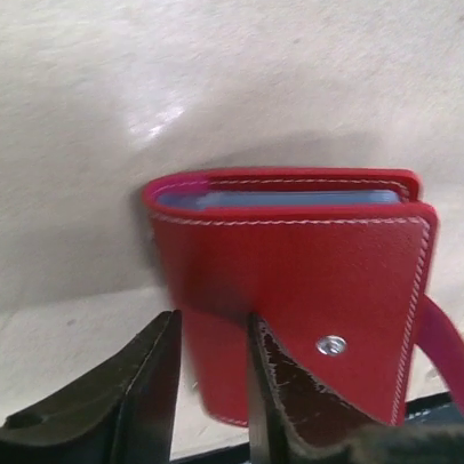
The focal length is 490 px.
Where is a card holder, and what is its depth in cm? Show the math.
Pixel: (320, 266)
Edges: (172, 296), (424, 296)
Size in pixels = 424 - 172 = 252 px
Real size ≈ 7.4 cm
Distance from the camera = focal length * real size / size in pixels = 490 * 7.4 / 252 = 14.4 cm
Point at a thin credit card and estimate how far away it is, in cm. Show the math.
Pixel: (215, 199)
Edges: (159, 202), (397, 194)
Size in pixels = sqrt((397 - 159)^2 + (202 - 194)^2) = 238 px
Real size ≈ 6.8 cm
Distance from the camera = focal length * real size / size in pixels = 490 * 6.8 / 238 = 14.0 cm
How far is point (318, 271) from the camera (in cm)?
13.6
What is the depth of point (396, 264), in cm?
13.4
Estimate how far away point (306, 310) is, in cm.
14.4
